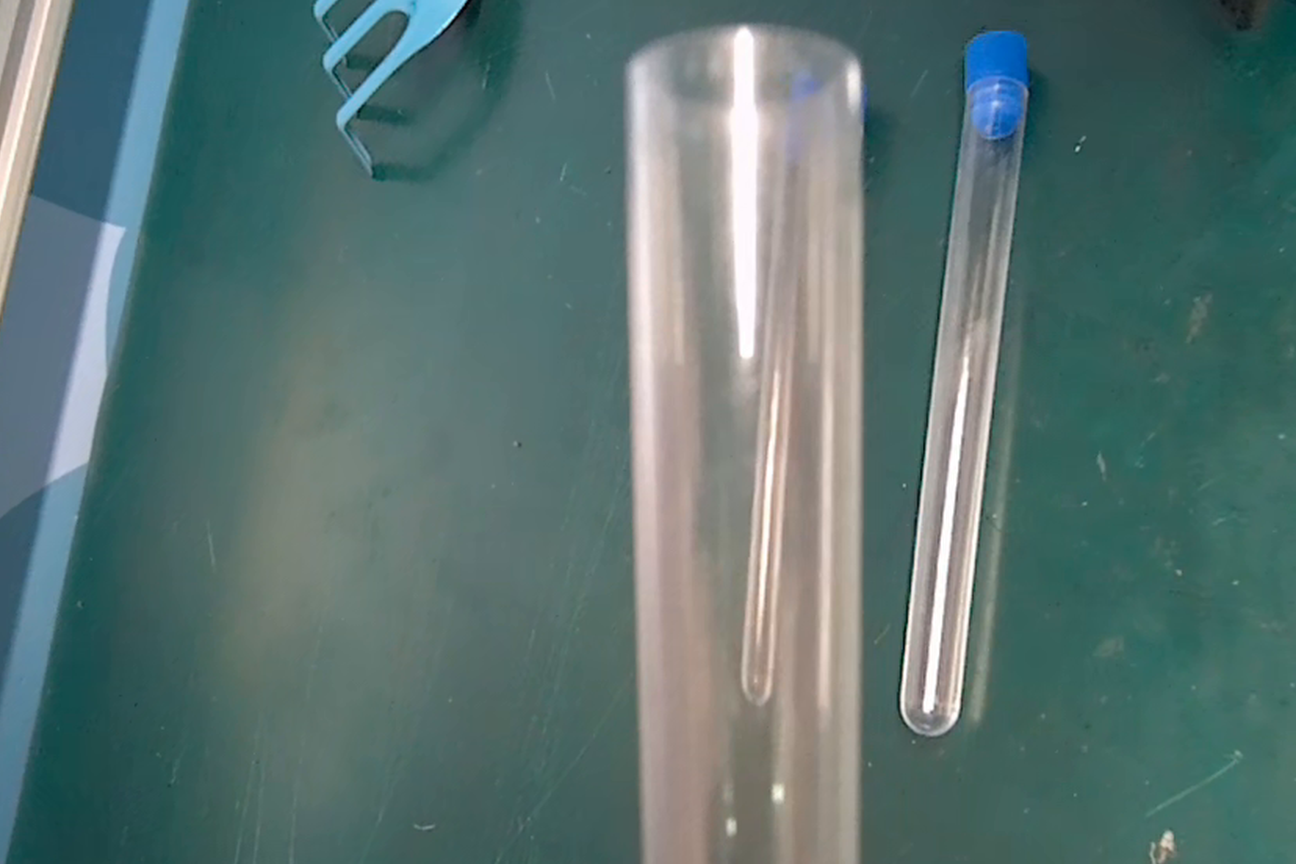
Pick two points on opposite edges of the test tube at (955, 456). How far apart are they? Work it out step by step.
Physical size: about 15.8 cm
Edge pixels: (926, 735), (1001, 31)
Apparent size = sqrt((1001 - 926)^2 + (735 - 31)^2) = 708 px
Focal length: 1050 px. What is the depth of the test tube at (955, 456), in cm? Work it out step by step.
Distance = focal length * physical size / apparent size = 1050 * 15.8 / 708 = 23.4 cm
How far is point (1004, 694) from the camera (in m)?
0.234
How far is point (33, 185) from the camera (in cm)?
48.6
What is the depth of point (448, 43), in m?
0.404
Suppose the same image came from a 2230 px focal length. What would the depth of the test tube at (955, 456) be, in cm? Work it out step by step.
Distance = focal length * physical size / apparent size = 2230 * 15.8 / 708 = 49.8 cm
